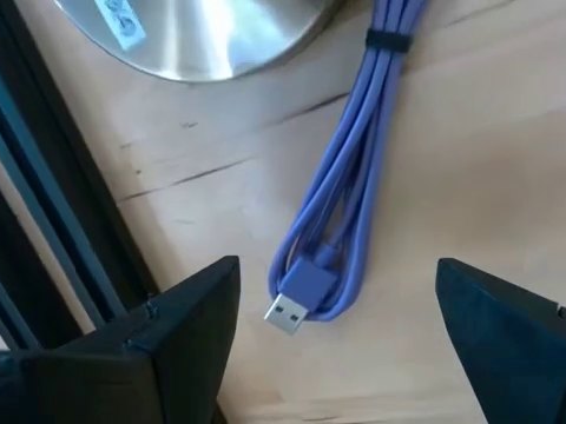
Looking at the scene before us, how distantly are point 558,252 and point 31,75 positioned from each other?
19.4 cm

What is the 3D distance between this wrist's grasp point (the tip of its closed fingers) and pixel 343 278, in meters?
0.02

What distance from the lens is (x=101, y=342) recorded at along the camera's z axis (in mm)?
63

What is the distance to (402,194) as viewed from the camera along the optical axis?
4.93 inches

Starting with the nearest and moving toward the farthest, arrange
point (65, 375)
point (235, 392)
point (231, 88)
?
point (65, 375) < point (231, 88) < point (235, 392)

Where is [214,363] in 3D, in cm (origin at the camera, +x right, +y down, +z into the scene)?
(-1.5, 3.4, 8.6)

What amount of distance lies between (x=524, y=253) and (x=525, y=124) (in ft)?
0.14

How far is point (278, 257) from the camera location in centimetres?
13.8

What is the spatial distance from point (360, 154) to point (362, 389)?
99mm

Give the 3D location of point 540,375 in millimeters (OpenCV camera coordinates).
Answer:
(45, 29, 64)

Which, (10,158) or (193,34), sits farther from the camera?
(10,158)

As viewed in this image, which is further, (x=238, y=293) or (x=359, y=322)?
(x=359, y=322)

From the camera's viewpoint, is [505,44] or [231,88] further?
[231,88]

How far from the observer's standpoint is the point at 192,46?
113 millimetres

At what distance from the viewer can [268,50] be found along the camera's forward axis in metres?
0.11

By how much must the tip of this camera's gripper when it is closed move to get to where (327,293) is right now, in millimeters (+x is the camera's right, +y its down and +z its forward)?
(0, 9, 28)

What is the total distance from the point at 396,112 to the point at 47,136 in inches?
5.03

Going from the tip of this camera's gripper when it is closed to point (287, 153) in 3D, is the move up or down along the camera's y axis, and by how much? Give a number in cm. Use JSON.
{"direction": "up", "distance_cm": 4.0}

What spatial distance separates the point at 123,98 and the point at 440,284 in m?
0.13

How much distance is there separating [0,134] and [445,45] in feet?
0.52

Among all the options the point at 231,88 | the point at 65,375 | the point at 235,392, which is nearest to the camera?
the point at 65,375

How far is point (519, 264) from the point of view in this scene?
0.12m

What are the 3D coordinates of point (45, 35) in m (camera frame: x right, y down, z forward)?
(-0.088, -0.065, 0.146)

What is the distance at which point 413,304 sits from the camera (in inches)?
5.37

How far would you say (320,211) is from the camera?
0.13m

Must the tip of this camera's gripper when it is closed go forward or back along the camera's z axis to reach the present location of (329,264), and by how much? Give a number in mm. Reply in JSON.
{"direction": "forward", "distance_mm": 23}

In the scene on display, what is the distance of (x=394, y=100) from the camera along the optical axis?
10.9 centimetres
